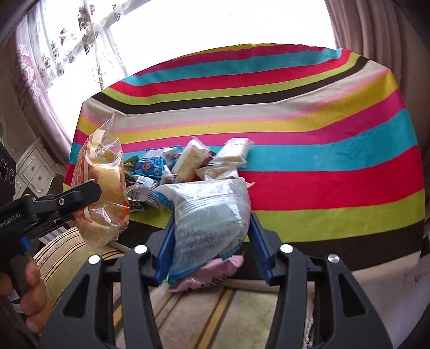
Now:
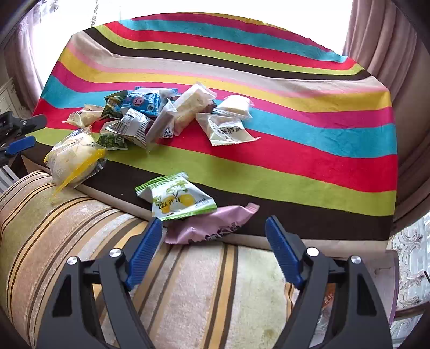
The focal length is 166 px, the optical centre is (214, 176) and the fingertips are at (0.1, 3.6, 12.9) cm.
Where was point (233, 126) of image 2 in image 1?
[228, 177]
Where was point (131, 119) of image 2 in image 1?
[141, 186]
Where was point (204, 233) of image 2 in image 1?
[200, 282]
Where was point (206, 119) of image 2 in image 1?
[204, 175]
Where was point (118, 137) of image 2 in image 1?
[134, 201]
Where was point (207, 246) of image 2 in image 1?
[204, 293]
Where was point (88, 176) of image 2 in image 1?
[115, 234]
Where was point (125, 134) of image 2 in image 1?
[138, 200]
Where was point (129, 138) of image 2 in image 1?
[143, 201]
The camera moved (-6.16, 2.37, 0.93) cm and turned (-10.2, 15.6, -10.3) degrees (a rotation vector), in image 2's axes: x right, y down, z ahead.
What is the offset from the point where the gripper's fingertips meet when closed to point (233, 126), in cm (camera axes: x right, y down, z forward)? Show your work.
In image 1: (228, 177)
Lens distortion: small
Corrected for the turn = (228, 177) rotated by (10.2, -15.6, 10.3) degrees = (185, 145)
Disparity in x = 185 - 233 = -48 px
Pixels from centre = 185 - 214 = -29 px
Depth = (focal length · move right - pixels from centre · move ahead) / disparity = (166 · (-6.16) - (-29) · 0.93) / (-48) = (-1022.56 - (-26.97)) / (-48) = -995.59 / (-48) = 20.7 cm
Right of the camera ≈ 2.4 cm
Down from the camera ≈ -6.5 cm
From the fingertips = (right, down, depth) - fingertips = (2.4, -6.5, 20.7) - (0.1, 3.6, 12.9) = (2.3, -10.1, 7.8) cm
Is that point where the fingertips would close? no
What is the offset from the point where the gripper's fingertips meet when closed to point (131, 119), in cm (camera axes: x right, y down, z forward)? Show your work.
In image 1: (141, 186)
Lens distortion: too large to triangulate
Depth ≈ 18.1 cm
Right of the camera ≈ -10.4 cm
Down from the camera ≈ -7.2 cm
From the fingertips = (right, down, depth) - fingertips = (-10.4, -7.2, 18.1) - (0.1, 3.6, 12.9) = (-10.5, -10.8, 5.2) cm
Is that point where the fingertips would close? no
